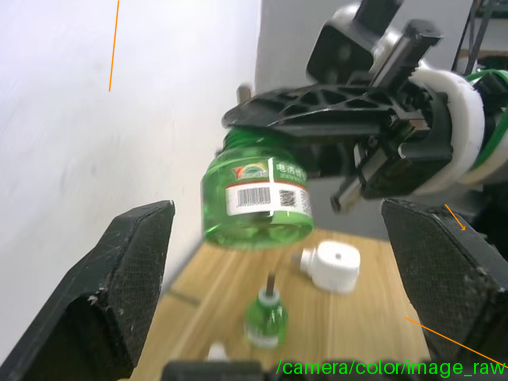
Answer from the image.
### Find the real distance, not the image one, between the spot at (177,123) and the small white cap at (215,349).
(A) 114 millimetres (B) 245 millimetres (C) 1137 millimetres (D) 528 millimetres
B

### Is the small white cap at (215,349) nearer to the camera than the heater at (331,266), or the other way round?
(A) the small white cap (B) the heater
A

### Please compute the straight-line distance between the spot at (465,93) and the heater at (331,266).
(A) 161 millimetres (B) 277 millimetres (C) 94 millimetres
B

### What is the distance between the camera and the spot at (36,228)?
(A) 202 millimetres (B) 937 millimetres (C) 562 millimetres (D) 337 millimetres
A

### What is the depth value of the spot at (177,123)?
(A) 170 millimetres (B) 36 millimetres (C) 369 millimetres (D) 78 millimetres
C

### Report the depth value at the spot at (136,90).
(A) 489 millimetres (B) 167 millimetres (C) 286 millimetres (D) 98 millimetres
C

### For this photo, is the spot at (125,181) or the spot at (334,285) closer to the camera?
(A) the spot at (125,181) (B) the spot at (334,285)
A

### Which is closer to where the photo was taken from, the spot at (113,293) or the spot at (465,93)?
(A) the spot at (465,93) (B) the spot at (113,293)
B

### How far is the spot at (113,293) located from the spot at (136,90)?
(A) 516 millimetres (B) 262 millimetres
B

